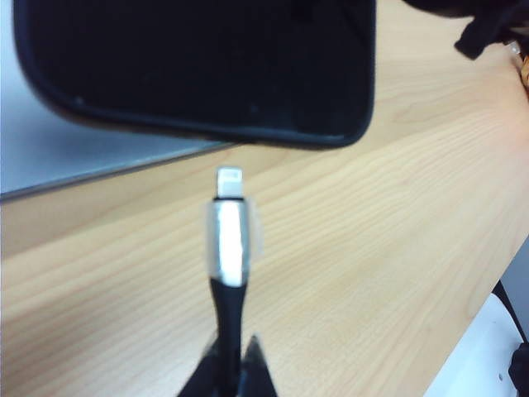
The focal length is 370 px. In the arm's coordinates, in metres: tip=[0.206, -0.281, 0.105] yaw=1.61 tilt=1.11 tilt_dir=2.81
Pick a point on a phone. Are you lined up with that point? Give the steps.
Phone: pixel (195, 65)
Going straight down, the gripper lands at: (132, 365)
Error right in the image: about -0.034 m (measured in the arm's xy plane; from this camera angle, the point appears right of the landing spot)
Error up in the image: about 0.046 m
Image right, in the arm's axes = (cos(yaw), sin(yaw)) = (cos(1.61), sin(1.61)) = (-0.039, 0.999)
Image up, in the arm's axes = (-sin(yaw), cos(yaw)) = (-0.999, -0.039)
Move = error right * image right + error up * image up = -0.034 * (-0.039, 0.999) + 0.046 * (-0.999, -0.039) = (-0.045, -0.036) m
Goal = tip + move = (0.206, -0.281) + (-0.045, -0.036) = (0.161, -0.317) m
Length of the move = sqrt((-0.045)^2 + (-0.036)^2) = 0.058 m
Lined up (within 0.02 m)? 0.058 >= 0.02, so no
